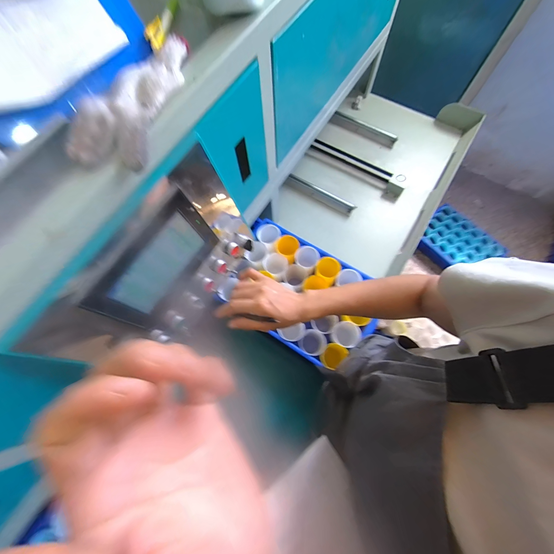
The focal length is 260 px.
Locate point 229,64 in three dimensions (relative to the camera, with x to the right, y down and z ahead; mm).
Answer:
(-68, -308, 374)

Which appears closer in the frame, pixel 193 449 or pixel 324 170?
pixel 193 449

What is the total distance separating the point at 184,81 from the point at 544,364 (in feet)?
1.52

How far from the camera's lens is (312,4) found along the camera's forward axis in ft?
1.50

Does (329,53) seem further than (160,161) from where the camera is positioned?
Yes

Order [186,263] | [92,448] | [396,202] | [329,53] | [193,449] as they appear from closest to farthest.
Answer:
[92,448]
[193,449]
[186,263]
[329,53]
[396,202]

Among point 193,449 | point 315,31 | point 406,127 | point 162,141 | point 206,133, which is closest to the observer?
point 193,449

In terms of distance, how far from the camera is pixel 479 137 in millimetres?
1644

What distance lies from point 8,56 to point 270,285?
1.309ft

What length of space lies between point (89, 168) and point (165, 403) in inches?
11.85

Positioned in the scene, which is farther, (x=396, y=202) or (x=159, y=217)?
(x=396, y=202)

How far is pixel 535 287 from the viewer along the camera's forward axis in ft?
0.61

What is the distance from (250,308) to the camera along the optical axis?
1.270ft

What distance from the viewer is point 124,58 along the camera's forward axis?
0.32 metres

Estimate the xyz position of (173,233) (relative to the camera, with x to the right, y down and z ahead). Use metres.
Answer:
(-0.156, -0.066, 0.389)

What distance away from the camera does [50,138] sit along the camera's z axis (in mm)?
305

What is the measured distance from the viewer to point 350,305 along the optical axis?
0.42 m

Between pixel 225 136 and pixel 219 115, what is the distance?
1.54 inches

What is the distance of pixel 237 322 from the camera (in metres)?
0.40

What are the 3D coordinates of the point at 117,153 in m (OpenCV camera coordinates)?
(-0.185, -0.144, 0.299)

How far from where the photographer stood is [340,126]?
984 millimetres

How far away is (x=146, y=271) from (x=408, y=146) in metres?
1.14

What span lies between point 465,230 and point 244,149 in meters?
1.41
